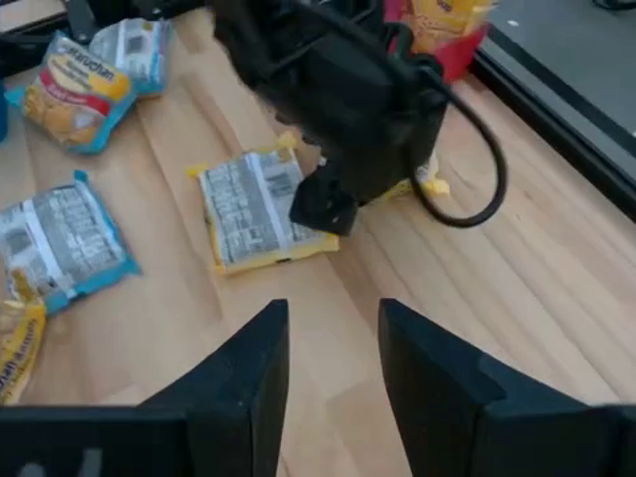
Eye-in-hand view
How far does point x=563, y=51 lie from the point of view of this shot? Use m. 1.805
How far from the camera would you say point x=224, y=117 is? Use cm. 52.0
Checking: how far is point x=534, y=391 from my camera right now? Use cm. 6.3
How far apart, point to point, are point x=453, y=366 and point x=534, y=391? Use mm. 12
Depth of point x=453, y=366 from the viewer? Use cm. 7.1
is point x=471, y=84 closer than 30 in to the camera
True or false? true
